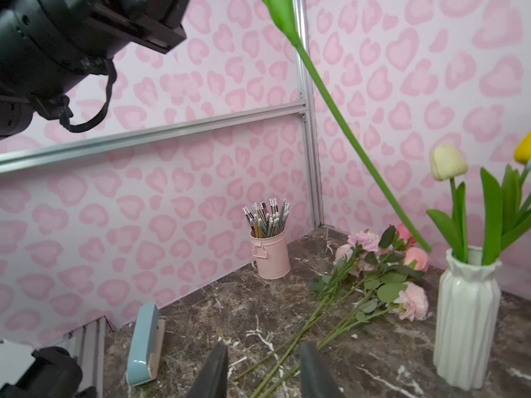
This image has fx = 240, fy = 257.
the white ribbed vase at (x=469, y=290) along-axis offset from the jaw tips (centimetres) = 16.3
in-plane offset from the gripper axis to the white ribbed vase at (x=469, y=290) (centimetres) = 24.6 right, 11.6 down
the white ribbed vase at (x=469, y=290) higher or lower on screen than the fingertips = higher
